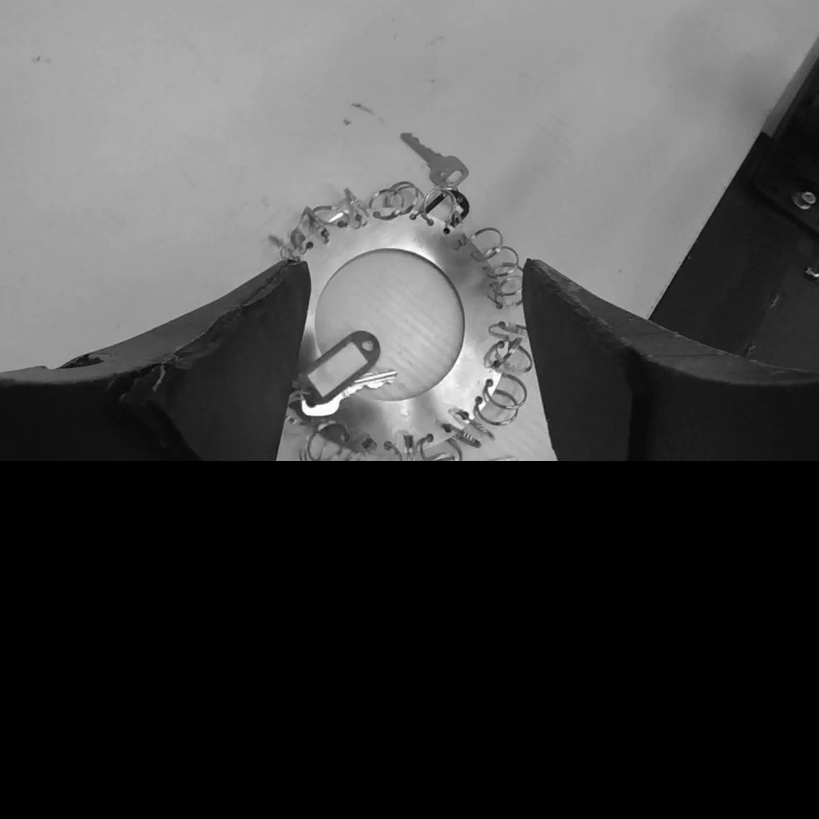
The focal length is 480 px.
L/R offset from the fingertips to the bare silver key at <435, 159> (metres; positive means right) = 0.012
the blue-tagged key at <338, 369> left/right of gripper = left
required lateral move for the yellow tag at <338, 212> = left
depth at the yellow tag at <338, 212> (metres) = 0.302
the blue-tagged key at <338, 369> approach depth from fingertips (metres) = 0.021
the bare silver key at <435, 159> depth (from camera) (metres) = 0.325
